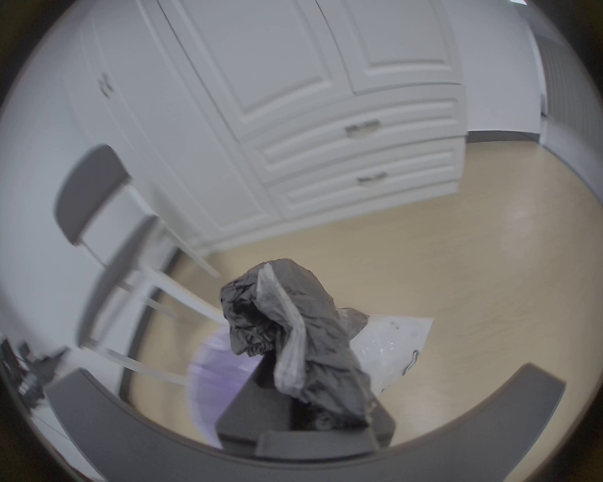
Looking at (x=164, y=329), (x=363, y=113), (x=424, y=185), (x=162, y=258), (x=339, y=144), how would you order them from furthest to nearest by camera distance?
(x=162, y=258) → (x=164, y=329) → (x=424, y=185) → (x=339, y=144) → (x=363, y=113)

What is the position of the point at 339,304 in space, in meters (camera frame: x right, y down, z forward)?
(0.114, 0.188, 0.464)

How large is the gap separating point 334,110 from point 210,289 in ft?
2.953

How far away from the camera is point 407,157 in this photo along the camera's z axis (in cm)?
46.4

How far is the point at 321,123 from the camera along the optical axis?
0.421 meters

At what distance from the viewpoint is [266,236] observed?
0.830m

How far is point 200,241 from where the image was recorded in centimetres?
88.3

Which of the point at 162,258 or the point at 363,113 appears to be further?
the point at 162,258

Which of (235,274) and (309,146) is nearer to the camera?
(309,146)

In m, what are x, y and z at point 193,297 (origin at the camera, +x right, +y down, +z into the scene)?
(-0.274, 0.143, 0.352)

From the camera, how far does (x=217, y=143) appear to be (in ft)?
1.575

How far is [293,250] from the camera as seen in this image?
69.5 cm

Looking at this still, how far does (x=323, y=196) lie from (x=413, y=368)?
2.023 ft

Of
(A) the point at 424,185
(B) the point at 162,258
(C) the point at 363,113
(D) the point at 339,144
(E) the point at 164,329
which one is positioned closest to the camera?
(C) the point at 363,113

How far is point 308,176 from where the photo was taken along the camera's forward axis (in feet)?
1.853

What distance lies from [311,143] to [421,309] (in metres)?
0.582

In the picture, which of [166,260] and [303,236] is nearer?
[303,236]

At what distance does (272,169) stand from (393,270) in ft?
1.732

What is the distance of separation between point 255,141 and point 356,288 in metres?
0.571

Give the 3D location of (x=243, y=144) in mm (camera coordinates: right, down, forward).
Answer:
(-196, -328, 483)

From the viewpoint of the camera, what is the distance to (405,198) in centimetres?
59.3

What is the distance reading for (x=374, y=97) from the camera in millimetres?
347

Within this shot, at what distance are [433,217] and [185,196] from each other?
1.067 meters
